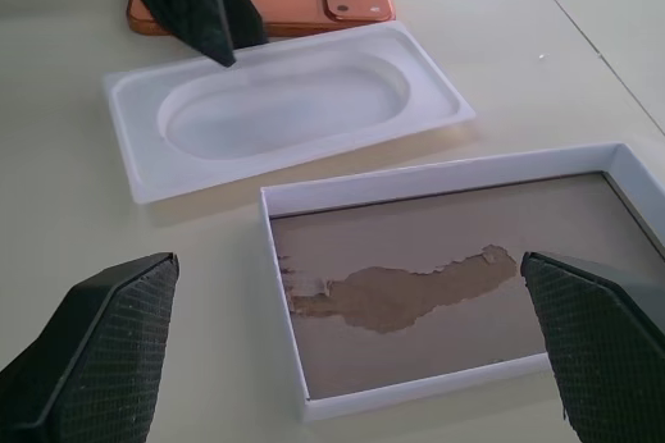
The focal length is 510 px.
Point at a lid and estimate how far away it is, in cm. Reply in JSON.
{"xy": [199, 126], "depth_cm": 25.4}
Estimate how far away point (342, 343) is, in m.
0.189
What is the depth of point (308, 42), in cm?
29.7
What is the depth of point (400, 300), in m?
0.203
